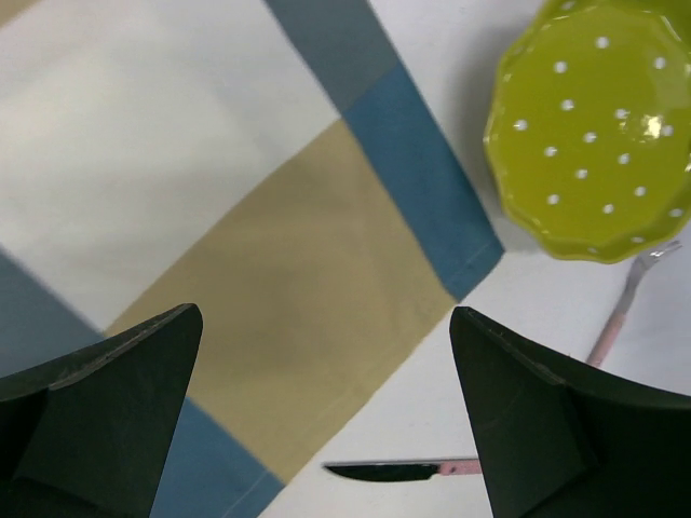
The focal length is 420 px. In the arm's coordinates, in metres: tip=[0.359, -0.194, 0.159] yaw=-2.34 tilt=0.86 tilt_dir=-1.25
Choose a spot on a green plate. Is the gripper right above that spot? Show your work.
Green plate: pixel (588, 132)
Spot straight below the gripper: (232, 265)
Offset right in the picture ≈ 0.236 m
Offset up in the picture ≈ 0.090 m
Picture right, in the arm's axes = (cos(yaw), sin(yaw)) = (cos(-2.34), sin(-2.34)) = (-0.696, -0.718)
Picture up, in the arm's axes = (-sin(yaw), cos(yaw)) = (0.718, -0.696)
Move = offset right · picture right + offset up · picture up = 0.236 · (-0.696, -0.718) + 0.090 · (0.718, -0.696) = (-0.100, -0.232) m
Target = tip + move = (0.359, -0.194) + (-0.100, -0.232) = (0.259, -0.426) m
Length of the move = √((-0.100)² + (-0.232)²) = 0.253 m
Lined up (within 0.02 m)? 0.253 ≥ 0.02, so no
